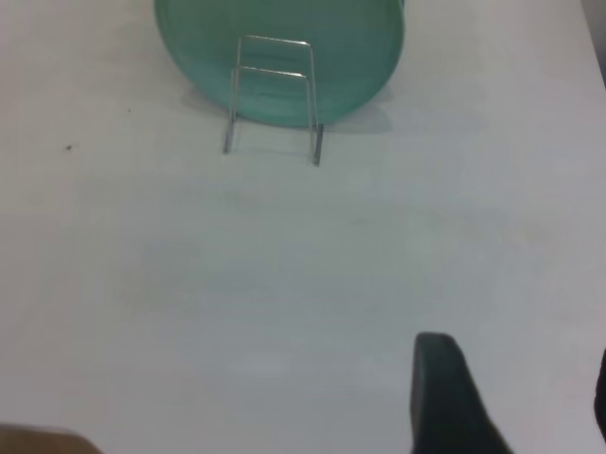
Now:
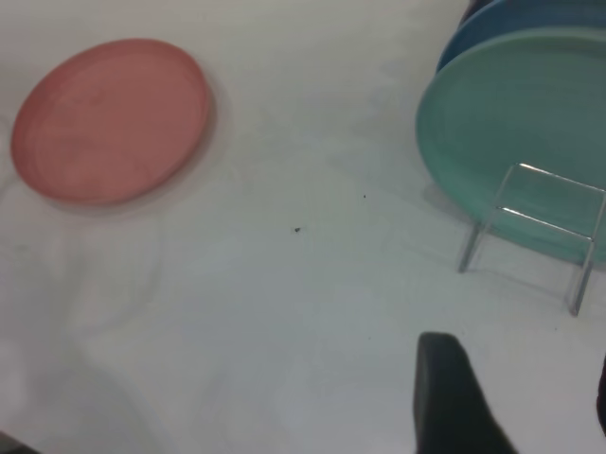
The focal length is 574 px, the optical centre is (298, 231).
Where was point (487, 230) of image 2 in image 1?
[238, 115]
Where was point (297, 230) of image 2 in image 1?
[68, 148]
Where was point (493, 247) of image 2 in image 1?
[247, 130]
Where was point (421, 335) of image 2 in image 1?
[203, 207]
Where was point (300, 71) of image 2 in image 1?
[43, 16]
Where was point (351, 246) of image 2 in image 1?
[125, 151]
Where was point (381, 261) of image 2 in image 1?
[155, 158]
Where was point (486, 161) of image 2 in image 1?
[222, 47]
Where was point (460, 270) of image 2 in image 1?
[224, 150]
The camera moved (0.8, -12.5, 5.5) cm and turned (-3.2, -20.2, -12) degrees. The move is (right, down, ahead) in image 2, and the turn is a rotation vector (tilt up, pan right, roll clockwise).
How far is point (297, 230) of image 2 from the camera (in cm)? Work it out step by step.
Same point in image 1: (68, 148)
Lens distortion: small
With the camera's turn undone = (68, 148) rotated by (3.2, 20.2, 12) degrees = (303, 98)
Parallax in y = 98 - 230 = -132 px
Pixels from centre = 98 - 231 = -133 px
Depth = (focal length * move down - pixels from centre * move ahead) / parallax = (574 * (-12.5) - (-133) * 5.5) / (-132) = (-7175 - (-731.5)) / (-132) = -6443.5 / (-132) = 48.8 cm
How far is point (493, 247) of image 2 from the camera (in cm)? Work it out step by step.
Same point in image 1: (247, 130)
Lens distortion: small
With the camera's turn undone = (247, 130) rotated by (3.2, 20.2, 12) degrees = (480, 105)
Parallax in y = 105 - 247 = -142 px
Pixels from centre = 105 - 231 = -126 px
Depth = (focal length * move down - pixels from centre * move ahead) / parallax = (574 * (-12.5) - (-126) * 5.5) / (-142) = (-7175 - (-693)) / (-142) = -6482 / (-142) = 45.6 cm
